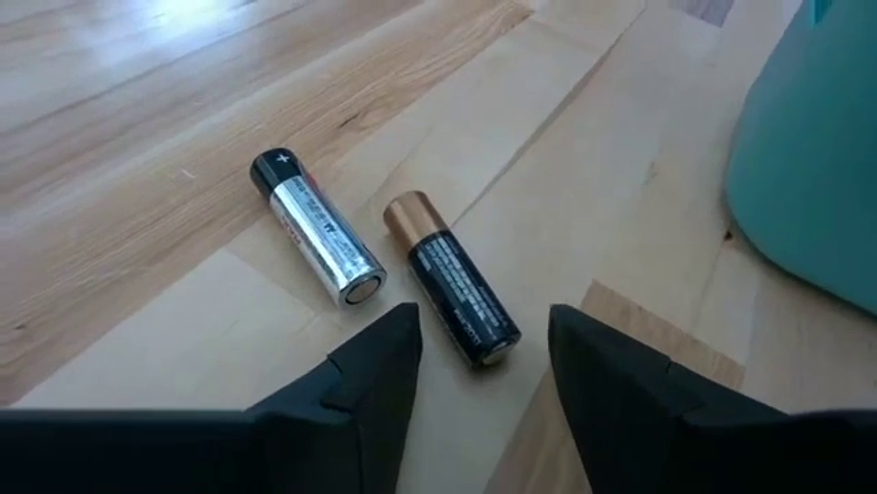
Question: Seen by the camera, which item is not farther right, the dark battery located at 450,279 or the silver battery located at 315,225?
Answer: the silver battery

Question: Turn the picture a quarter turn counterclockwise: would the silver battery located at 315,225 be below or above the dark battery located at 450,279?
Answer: below

